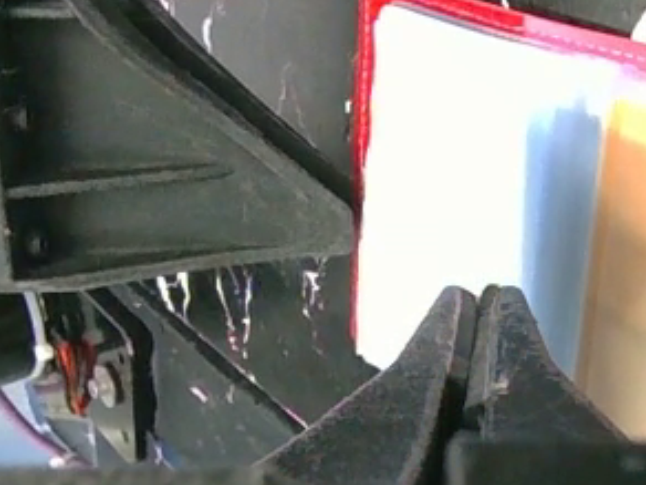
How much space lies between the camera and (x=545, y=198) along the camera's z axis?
7.56 inches

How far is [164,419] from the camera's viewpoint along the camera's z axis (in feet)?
1.407

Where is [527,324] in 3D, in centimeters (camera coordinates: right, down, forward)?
(2.6, 1.0, 12.0)

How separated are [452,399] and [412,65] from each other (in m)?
0.133

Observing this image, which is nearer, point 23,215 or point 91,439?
point 23,215

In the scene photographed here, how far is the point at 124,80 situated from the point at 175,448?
0.230 metres

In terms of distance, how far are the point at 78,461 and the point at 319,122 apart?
31.4 centimetres

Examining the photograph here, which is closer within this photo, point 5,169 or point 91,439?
point 5,169

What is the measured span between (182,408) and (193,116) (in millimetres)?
203

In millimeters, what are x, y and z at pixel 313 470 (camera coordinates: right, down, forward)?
(0, 18, 80)

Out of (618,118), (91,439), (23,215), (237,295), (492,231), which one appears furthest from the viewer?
(91,439)

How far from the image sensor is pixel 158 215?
0.796ft

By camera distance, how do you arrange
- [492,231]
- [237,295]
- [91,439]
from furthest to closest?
[91,439] > [237,295] > [492,231]

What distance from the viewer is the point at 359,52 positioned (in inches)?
9.70

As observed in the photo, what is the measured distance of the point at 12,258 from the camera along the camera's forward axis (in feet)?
0.756

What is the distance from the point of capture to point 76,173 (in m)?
0.233

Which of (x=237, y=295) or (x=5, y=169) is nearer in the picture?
(x=5, y=169)

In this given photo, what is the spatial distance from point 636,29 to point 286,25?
0.123 m

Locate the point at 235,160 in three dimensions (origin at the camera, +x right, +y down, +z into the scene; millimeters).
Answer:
(-20, -20, 238)

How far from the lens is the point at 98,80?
0.230 metres

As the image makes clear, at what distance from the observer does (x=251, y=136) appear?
235mm

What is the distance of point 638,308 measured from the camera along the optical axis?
178mm

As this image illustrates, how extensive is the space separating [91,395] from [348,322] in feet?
0.665
